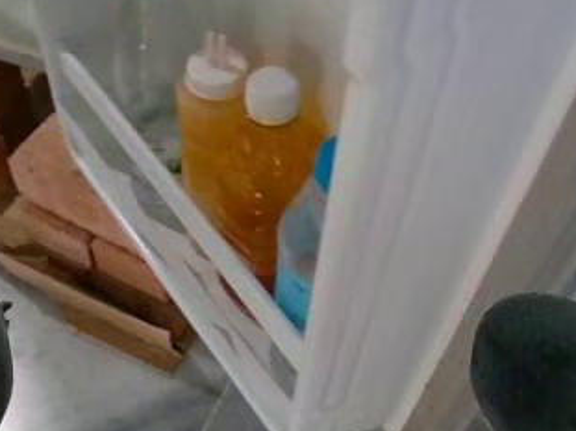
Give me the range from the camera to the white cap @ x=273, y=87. Depth: 40.5 cm.
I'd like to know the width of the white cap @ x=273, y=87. 3.0 cm wide.
